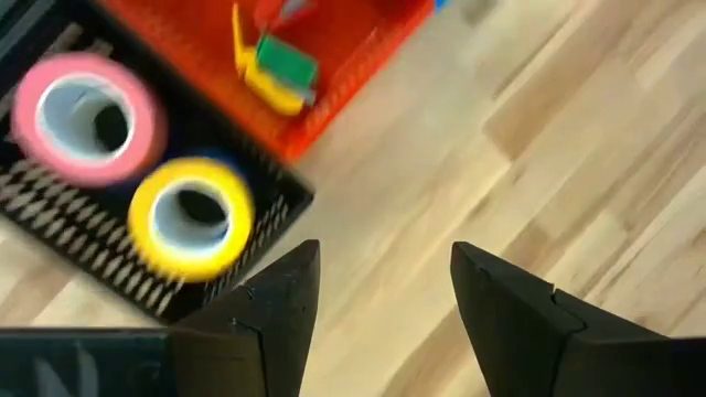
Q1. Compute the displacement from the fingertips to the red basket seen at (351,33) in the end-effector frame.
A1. That's 1.3 centimeters to the left, 7.9 centimeters up and 15.7 centimeters forward.

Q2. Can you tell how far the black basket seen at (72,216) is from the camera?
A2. Around 19.9 centimeters.

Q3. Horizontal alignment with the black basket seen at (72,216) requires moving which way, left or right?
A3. Left!

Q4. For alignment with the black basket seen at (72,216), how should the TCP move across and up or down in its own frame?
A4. Aligning the claw with the black basket seen at (72,216) in the tool frame takes 17.0 centimeters to the left and 2.1 centimeters down.

